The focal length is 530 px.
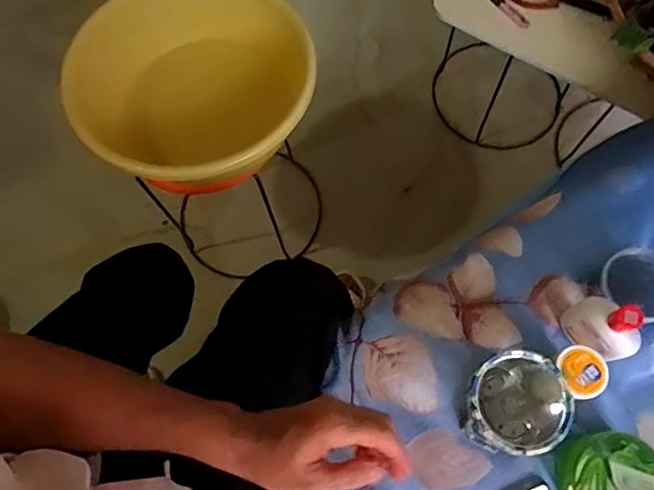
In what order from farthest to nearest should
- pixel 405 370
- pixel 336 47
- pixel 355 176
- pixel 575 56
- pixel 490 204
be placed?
pixel 336 47 > pixel 355 176 > pixel 490 204 > pixel 575 56 > pixel 405 370

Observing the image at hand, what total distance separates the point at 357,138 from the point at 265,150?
63.5cm

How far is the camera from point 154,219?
1.45 meters

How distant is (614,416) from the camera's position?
59.4 centimetres

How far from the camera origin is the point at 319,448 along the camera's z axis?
0.42 metres

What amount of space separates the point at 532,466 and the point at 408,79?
1.04m

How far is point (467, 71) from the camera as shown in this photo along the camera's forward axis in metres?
1.34

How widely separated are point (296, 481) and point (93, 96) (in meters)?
0.77

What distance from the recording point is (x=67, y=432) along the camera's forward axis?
1.327 feet

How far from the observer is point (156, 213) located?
57.06 inches

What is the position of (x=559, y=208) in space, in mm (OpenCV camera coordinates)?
(312, -49, 684)

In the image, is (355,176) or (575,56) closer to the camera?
(575,56)

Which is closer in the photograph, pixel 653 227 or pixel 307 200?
pixel 653 227

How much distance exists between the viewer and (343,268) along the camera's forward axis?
1255 mm

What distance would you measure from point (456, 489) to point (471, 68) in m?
1.09

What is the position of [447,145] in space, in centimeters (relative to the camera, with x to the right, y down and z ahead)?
(30.3, -24.9, 129.1)

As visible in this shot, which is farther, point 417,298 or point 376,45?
point 376,45

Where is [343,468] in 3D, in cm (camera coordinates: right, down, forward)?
(1.4, 17.8, 42.3)

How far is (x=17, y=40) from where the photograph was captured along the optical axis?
1668mm

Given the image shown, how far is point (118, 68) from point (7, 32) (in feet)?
3.38

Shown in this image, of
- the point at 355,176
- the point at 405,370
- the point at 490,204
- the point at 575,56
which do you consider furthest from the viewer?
the point at 355,176

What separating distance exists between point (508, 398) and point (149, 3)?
0.82m

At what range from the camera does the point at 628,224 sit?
650mm
